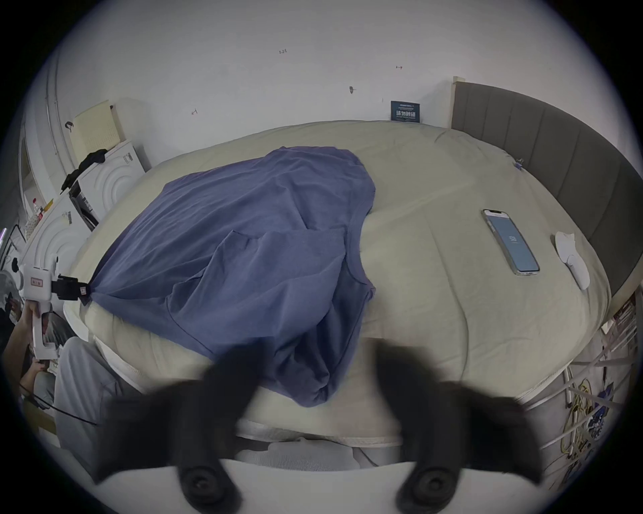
Compute the depth of the spot at <381, 116> in camera coordinates. [centimetres] A rough figure will do. Just the number.
86
Is the spot at <299, 152> or the spot at <355, 291> the nearer one?
spot at <355, 291>
how far away is the spot at <471, 264> from the spot at <381, 116>
[centimetres] A rough figure will do. Just the number.
106
What's the camera's distance to the spot at <471, 264>, in centimetres? A rough figure will do. Just the number.
20
